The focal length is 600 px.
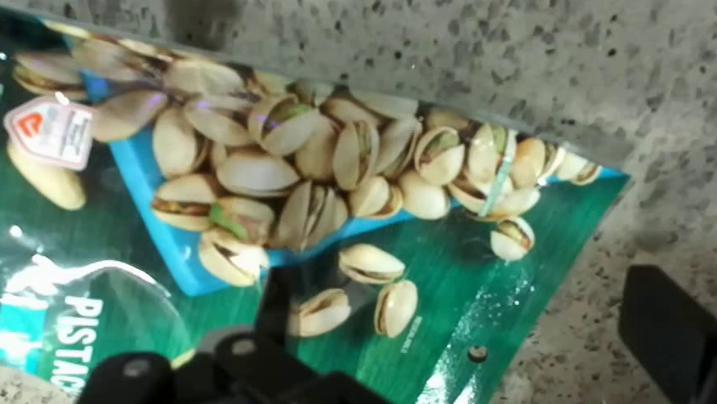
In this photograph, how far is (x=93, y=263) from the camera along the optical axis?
0.152 metres

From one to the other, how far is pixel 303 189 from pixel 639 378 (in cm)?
13.1

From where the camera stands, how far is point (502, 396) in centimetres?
20.3

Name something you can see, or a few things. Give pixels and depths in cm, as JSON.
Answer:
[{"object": "speckled counter", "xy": [480, 27], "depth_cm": 16.6}, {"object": "green packet", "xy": [350, 166], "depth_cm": 15.5}]

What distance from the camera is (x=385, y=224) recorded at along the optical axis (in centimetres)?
16.2

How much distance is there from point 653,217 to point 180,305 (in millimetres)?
139

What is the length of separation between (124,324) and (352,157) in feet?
0.249

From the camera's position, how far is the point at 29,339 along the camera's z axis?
158mm

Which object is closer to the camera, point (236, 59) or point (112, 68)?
point (112, 68)

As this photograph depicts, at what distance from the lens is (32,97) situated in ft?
0.464

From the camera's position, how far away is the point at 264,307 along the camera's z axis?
133 millimetres

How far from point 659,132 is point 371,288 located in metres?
0.093

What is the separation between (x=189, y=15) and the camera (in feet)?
0.560

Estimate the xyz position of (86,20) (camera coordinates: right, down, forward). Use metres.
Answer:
(-0.078, -0.052, 0.173)

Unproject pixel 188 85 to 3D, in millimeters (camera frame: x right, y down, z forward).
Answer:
(-42, -28, 148)

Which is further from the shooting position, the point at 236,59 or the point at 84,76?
the point at 236,59

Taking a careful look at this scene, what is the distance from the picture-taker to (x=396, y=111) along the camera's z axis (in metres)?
0.156
